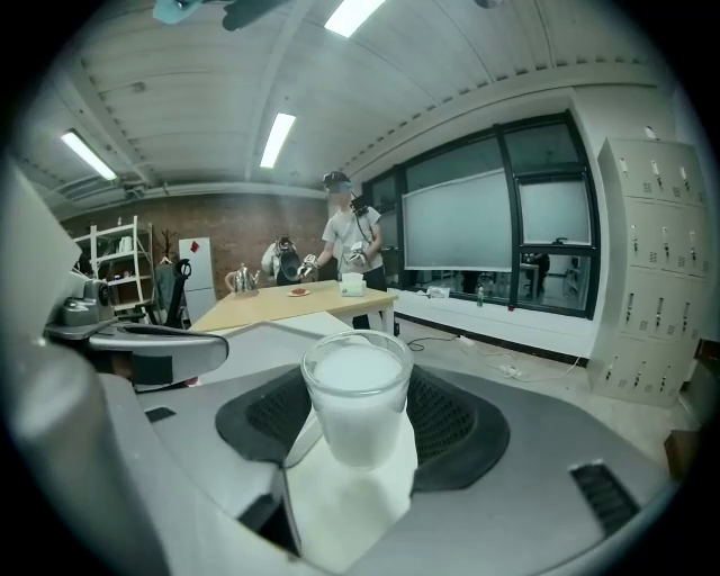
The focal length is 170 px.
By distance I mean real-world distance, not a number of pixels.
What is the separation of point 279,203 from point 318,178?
1.060m

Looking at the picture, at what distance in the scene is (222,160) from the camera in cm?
196.9

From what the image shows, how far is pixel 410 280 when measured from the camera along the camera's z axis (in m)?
2.822

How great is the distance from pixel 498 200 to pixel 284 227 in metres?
3.786

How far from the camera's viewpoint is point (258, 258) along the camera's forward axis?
3.212 meters

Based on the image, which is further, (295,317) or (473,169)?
(473,169)

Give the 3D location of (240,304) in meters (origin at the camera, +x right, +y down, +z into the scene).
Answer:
(-0.705, 0.114, 0.874)

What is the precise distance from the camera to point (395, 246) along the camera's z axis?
2.939m

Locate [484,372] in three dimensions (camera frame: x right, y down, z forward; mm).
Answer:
(1010, 719, 1115)

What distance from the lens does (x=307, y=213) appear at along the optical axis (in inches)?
144.32

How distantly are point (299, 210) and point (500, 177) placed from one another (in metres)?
3.691

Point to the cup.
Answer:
(354, 396)

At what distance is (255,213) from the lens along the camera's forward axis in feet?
9.952

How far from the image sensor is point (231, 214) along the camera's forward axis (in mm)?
2753

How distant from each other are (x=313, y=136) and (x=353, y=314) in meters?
2.729

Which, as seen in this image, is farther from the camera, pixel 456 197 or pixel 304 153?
pixel 304 153

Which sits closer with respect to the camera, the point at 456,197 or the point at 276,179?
the point at 456,197

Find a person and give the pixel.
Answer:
[343,241]

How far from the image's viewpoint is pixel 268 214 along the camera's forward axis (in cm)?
317.9
